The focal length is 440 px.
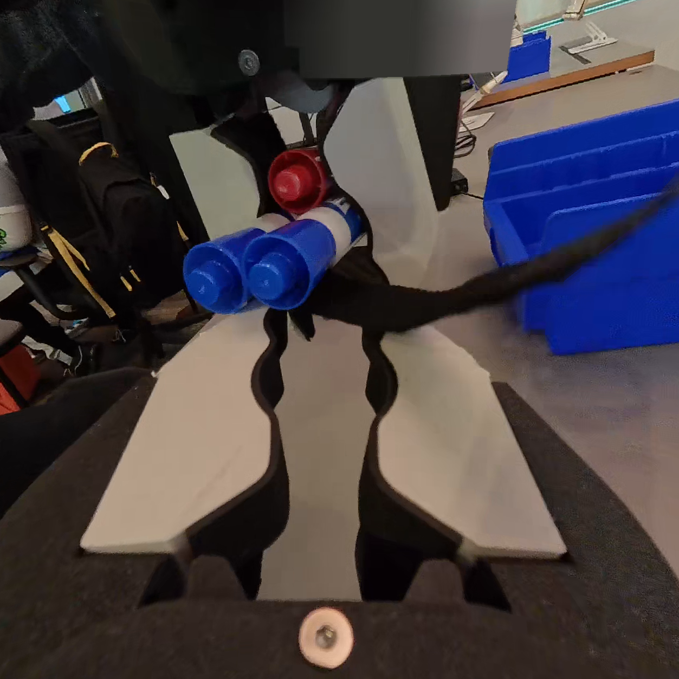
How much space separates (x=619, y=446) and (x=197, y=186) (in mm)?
232

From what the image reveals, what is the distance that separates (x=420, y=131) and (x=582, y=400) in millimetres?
206

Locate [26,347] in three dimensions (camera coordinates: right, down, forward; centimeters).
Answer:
(-143.8, 3.3, 194.1)

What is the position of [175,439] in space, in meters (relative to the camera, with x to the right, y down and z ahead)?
(-0.029, 0.018, 0.077)

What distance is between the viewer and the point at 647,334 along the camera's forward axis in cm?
27.6

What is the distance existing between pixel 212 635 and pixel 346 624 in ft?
0.050

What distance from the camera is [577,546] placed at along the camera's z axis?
0.212ft

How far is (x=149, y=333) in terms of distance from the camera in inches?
80.62

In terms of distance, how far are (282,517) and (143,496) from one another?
2.4 centimetres

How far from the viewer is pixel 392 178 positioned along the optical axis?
127 millimetres

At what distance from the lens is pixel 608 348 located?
0.287m

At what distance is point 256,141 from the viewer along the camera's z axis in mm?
140

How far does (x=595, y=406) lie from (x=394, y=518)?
0.229 meters

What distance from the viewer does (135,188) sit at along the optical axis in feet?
4.799

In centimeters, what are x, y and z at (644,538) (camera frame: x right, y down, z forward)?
(4.5, 2.9, 6.6)

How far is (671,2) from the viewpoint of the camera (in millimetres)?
3651

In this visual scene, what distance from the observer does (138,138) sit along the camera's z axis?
0.138 metres
